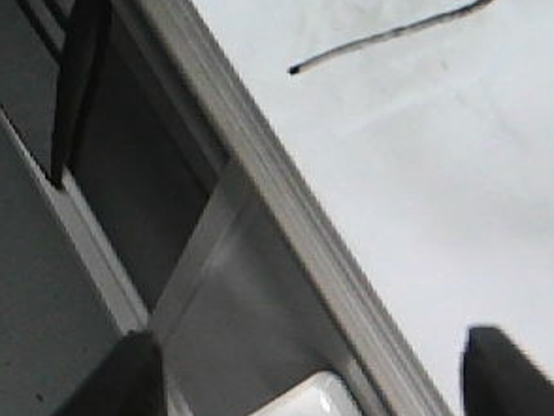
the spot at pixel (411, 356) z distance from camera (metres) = 0.329
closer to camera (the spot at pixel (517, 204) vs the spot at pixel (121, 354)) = spot at pixel (121, 354)
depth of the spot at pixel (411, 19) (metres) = 0.325
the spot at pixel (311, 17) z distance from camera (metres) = 0.344
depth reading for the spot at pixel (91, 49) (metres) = 0.588
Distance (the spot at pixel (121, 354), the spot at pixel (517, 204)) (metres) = 0.226
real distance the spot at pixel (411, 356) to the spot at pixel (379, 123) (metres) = 0.084
